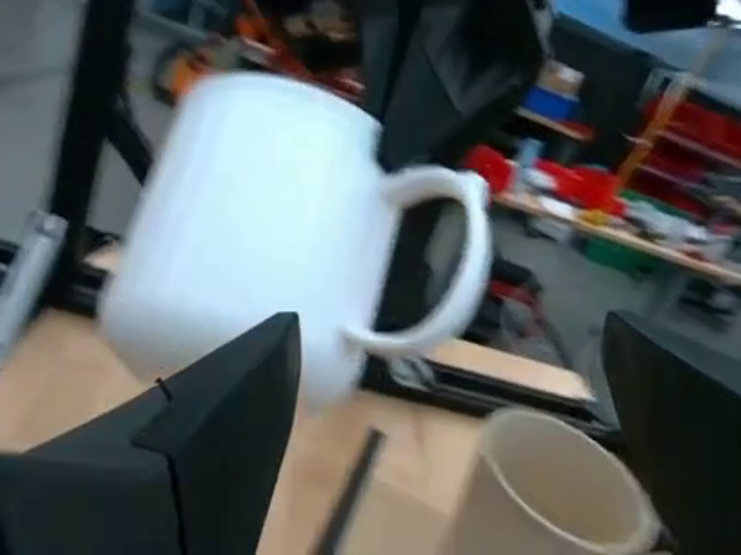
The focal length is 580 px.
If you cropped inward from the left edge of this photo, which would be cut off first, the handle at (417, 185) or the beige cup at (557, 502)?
The handle
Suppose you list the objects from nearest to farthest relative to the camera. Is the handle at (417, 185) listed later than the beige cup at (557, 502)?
No
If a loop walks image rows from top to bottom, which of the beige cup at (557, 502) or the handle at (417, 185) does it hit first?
The handle
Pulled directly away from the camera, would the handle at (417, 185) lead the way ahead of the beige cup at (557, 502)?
No
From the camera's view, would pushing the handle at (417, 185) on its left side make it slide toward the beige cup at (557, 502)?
Yes
